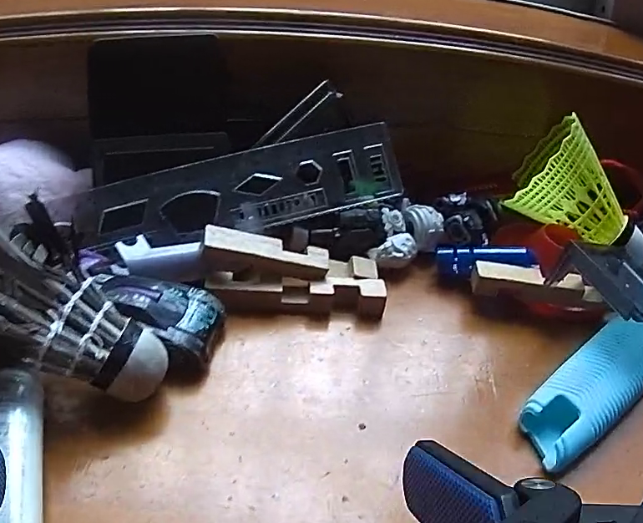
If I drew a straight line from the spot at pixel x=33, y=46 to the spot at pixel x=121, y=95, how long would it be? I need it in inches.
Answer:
Approx. 2.4 in
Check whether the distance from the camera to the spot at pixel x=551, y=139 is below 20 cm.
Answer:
Nope
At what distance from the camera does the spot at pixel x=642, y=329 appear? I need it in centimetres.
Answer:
Approx. 26.1 cm
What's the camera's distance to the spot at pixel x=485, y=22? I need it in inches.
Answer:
Approx. 12.9 in
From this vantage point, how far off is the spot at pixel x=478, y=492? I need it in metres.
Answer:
Approx. 0.111 m
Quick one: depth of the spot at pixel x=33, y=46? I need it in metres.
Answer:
Approx. 0.274 m
